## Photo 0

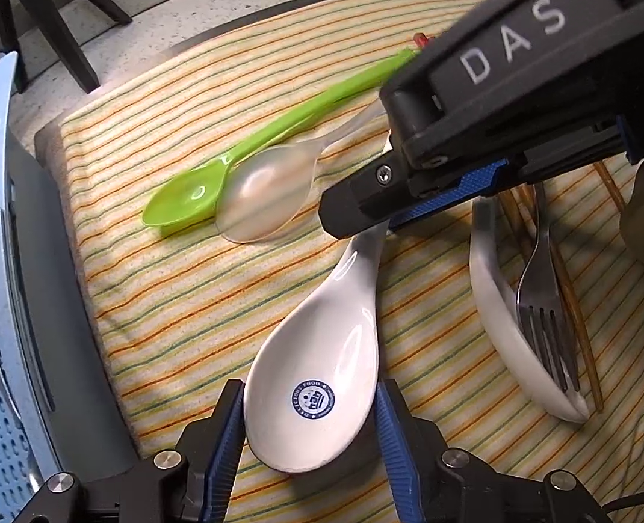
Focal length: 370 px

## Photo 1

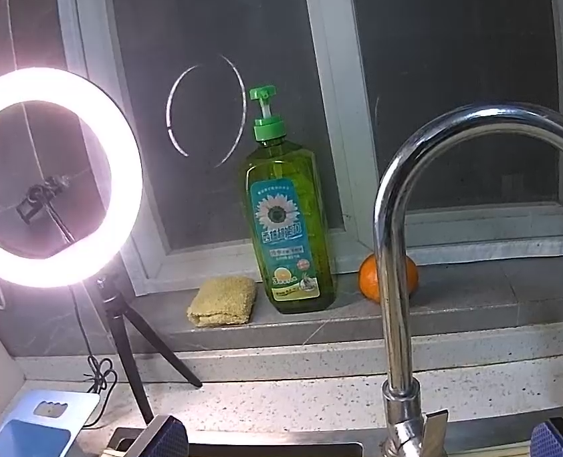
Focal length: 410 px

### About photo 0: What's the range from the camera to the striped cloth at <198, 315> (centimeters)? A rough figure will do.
14 cm

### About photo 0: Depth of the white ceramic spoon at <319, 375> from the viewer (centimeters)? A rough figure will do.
12 cm

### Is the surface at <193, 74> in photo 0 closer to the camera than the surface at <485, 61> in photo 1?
yes

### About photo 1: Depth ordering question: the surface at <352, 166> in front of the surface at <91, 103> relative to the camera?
no

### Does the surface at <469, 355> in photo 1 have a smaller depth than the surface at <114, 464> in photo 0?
no

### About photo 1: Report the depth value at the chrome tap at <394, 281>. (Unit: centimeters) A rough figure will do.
30 cm

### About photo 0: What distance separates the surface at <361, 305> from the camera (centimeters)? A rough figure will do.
13 cm

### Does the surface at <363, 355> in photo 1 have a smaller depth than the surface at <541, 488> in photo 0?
no

